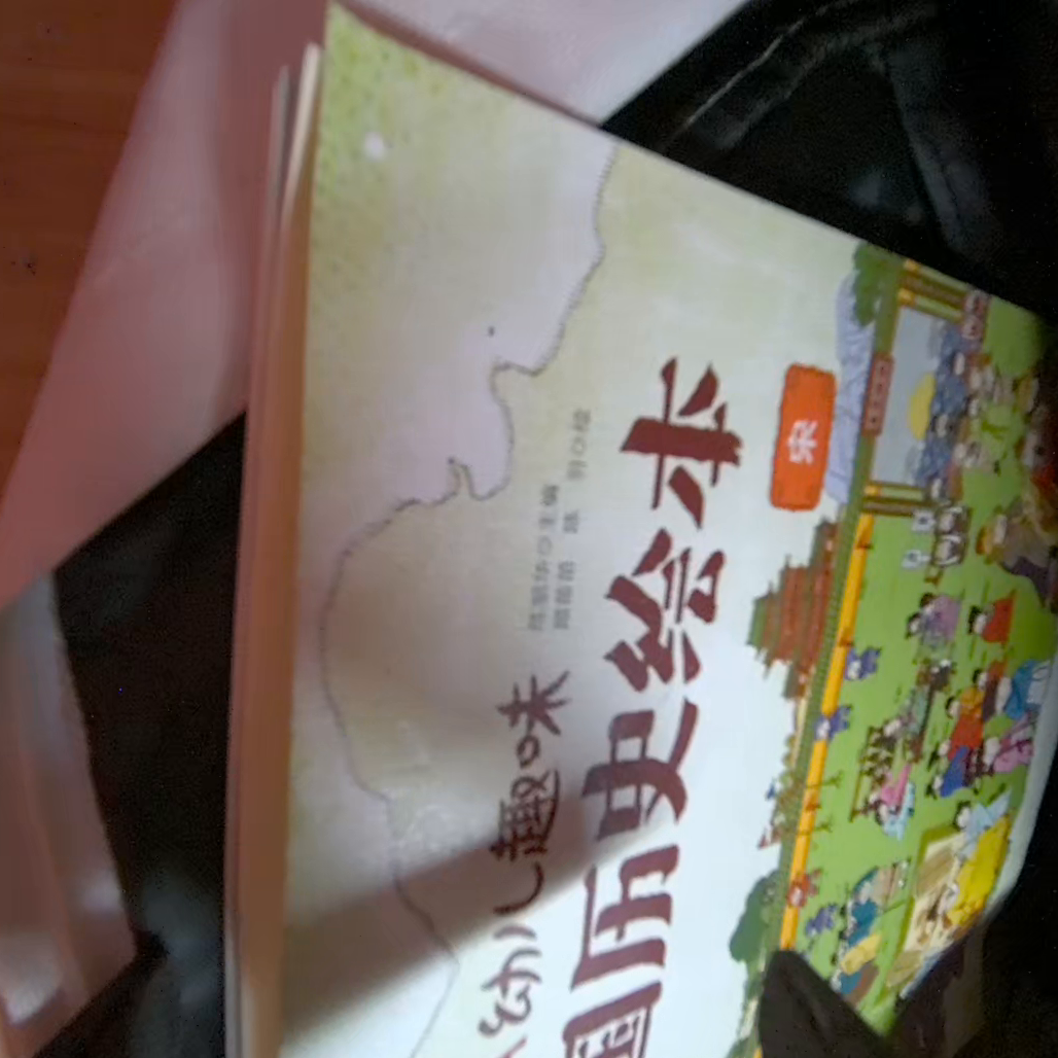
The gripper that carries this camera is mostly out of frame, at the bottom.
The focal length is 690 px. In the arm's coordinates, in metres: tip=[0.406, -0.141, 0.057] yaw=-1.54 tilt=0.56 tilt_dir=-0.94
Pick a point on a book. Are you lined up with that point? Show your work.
Book: at (657, 610)
Where the gripper would land: (438, 966)
Offset right in the picture ≈ 0.037 m
Offset up in the picture ≈ 0.046 m
Picture right, in the arm's axes = (cos(yaw), sin(yaw)) = (cos(-1.54), sin(-1.54)) = (0.031, -1.000)
Picture up, in the arm's axes = (-sin(yaw), cos(yaw)) = (1.000, 0.031)
Move = offset right * picture right + offset up * picture up = 0.037 * (0.031, -1.000) + 0.046 * (1.000, 0.031) = (0.047, -0.036) m
New position = tip + move = (0.406, -0.141) + (0.047, -0.036) = (0.453, -0.177) m
Distance to move = sqrt(0.047^2 + (-0.036)^2) = 0.059 m
Lined up (within 0.02 m)? 0.059 >= 0.02, so no
